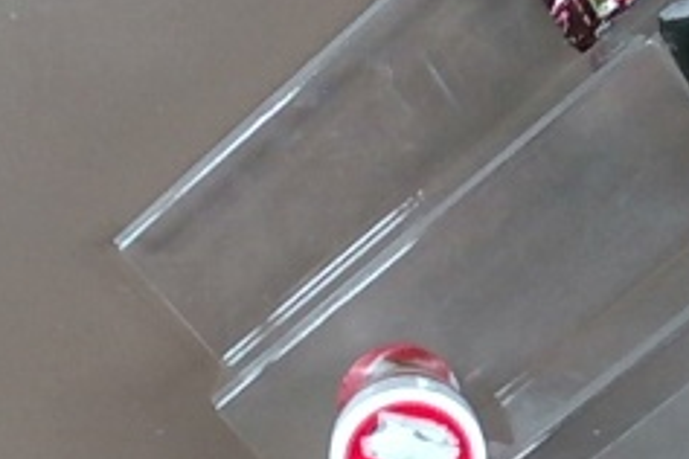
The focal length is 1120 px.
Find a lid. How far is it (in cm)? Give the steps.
Position in the image: (408, 454)
Edges: (329, 454), (484, 454)
Apparent size = 484 - 329 = 155 px
Physical size ≈ 5.4 cm
Distance = focal length × physical size / apparent size = 1120 × 5.4 / 155 = 39.0 cm
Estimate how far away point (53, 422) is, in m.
0.576
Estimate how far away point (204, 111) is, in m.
0.535
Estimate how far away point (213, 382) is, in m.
0.568
